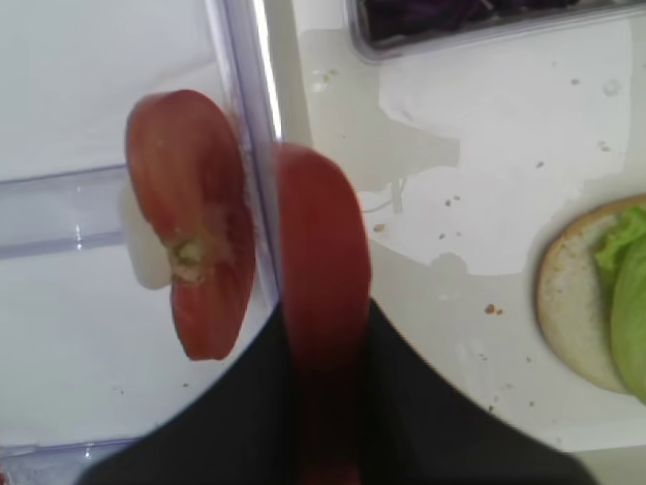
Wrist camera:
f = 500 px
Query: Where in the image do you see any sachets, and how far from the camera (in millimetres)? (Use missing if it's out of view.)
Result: missing
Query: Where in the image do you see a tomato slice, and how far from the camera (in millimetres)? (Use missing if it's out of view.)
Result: (x=320, y=303), 97 mm
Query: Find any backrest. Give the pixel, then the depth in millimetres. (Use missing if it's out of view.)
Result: missing
